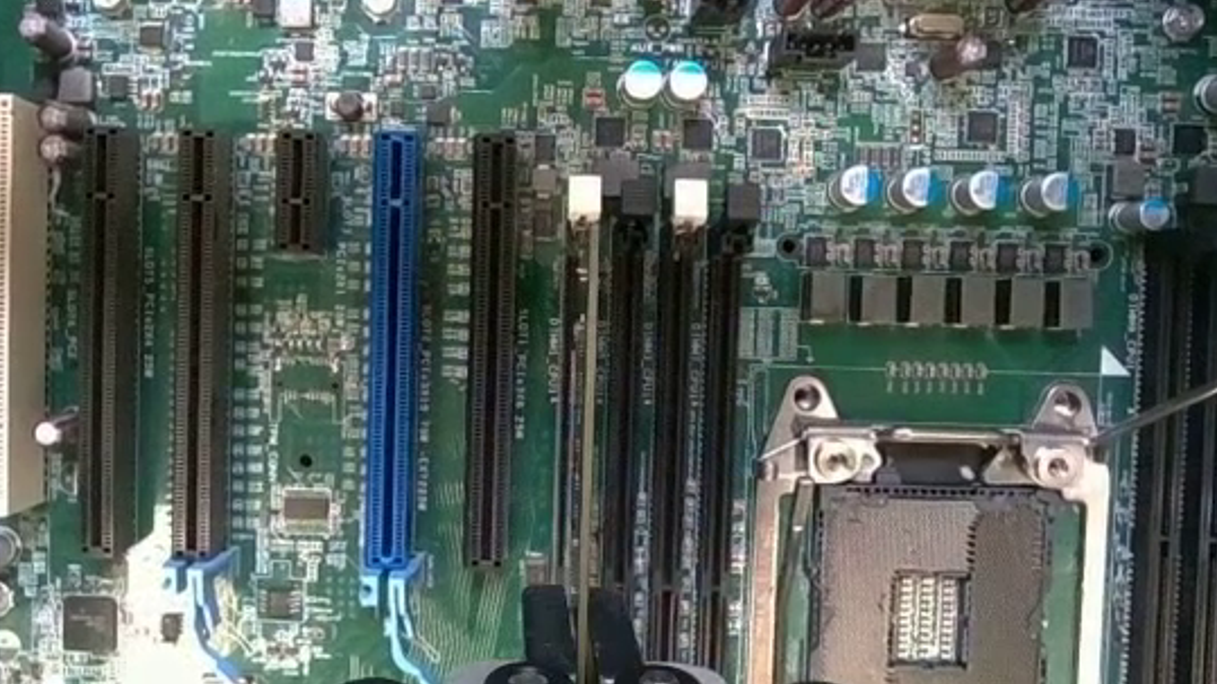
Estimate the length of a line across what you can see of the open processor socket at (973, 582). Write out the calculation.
Actual size ~ 7.6 cm
Edges: (753, 577), (1105, 586)
Apparent size = sqrt((1105 - 753)**2 + (586 - 577)**2) = 352 px
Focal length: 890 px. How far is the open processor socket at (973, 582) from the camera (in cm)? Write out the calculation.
Distance from the camera = focal length * actual size / apparent size = 890 * 7.6 / 352 = 19.2 cm
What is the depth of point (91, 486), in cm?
18.4
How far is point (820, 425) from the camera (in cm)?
19.0
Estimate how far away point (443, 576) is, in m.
0.19
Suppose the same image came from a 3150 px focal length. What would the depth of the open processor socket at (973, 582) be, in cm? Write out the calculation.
Distance from the camera = focal length * actual size / apparent size = 3150 * 7.6 / 352 = 68.0 cm
